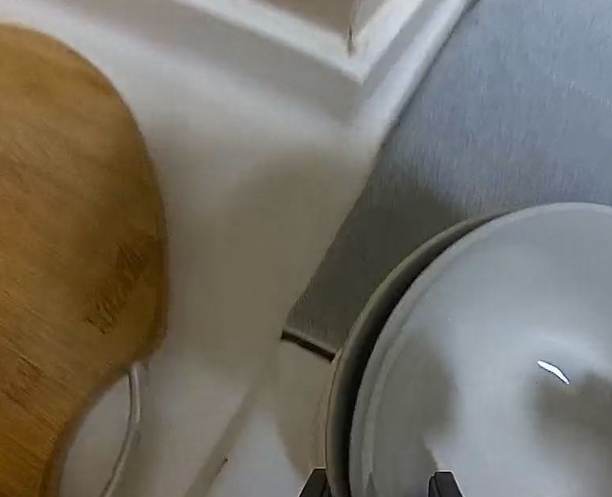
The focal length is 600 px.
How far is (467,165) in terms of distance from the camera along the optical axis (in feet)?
0.959

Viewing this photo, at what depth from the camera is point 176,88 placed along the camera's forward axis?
12.16 inches

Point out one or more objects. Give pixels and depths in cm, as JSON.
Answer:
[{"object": "grey mat", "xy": [512, 115], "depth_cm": 30.3}, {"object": "white tabletop", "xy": [234, 75], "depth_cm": 30.4}, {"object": "bowls", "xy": [552, 354], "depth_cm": 15.0}]

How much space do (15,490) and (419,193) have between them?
0.233 m

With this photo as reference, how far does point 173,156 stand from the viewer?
296mm

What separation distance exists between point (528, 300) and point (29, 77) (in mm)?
285

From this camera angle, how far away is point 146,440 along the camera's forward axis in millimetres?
250

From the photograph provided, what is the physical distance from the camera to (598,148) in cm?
30.1

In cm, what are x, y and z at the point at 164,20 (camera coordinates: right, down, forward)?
(-7.5, -12.0, 29.3)

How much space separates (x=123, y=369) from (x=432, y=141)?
0.182 meters

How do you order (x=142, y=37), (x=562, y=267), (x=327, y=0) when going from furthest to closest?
(x=142, y=37) → (x=327, y=0) → (x=562, y=267)

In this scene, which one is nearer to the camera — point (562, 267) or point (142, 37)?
point (562, 267)

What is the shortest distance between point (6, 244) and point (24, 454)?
9.9cm

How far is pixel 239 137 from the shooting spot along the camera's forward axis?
0.983 feet

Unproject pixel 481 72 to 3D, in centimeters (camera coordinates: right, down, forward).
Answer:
(9.2, -9.8, 30.9)

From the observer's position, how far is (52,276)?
261 mm

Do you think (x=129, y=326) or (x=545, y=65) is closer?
(x=129, y=326)

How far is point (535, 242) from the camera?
5.30 inches
